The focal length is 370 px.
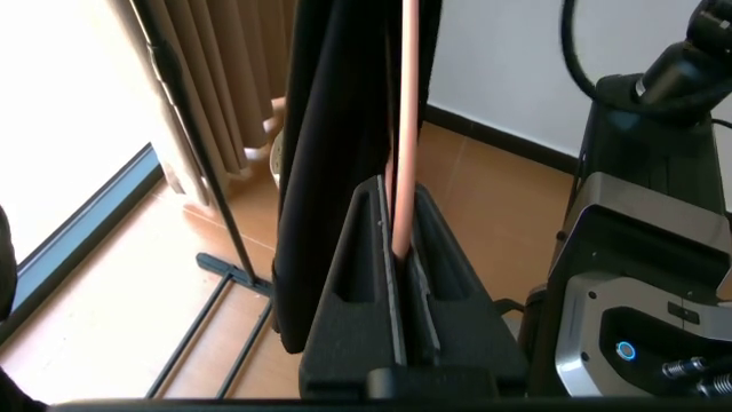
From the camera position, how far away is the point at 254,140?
1405 millimetres

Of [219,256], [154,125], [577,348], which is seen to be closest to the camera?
[577,348]

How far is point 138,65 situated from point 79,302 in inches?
29.80

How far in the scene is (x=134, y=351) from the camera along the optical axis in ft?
3.46

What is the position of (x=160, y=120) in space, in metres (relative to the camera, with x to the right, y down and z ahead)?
(-0.529, -0.236, 0.980)

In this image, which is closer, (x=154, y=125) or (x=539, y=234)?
(x=154, y=125)

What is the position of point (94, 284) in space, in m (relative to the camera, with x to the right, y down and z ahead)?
(-0.830, 0.234, 1.153)

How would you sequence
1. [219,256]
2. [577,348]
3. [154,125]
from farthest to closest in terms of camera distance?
[219,256], [154,125], [577,348]

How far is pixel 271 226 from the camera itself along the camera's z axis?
131.4 cm

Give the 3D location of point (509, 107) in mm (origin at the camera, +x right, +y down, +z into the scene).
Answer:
(584, -401, 1439)

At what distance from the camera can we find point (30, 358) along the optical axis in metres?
1.02

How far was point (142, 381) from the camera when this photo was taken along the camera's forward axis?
3.331 feet

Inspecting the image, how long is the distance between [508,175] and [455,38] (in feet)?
1.89

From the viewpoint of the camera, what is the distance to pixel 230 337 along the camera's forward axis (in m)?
1.10

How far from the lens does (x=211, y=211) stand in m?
1.33

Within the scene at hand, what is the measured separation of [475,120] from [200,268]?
3.928 ft

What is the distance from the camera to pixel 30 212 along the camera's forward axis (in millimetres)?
1113

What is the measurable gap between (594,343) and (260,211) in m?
1.18

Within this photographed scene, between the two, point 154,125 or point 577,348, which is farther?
point 154,125

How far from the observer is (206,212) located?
132.8 cm

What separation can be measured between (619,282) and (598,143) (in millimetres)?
189

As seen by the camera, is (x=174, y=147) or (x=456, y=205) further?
(x=456, y=205)

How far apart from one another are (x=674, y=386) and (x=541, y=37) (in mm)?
1204
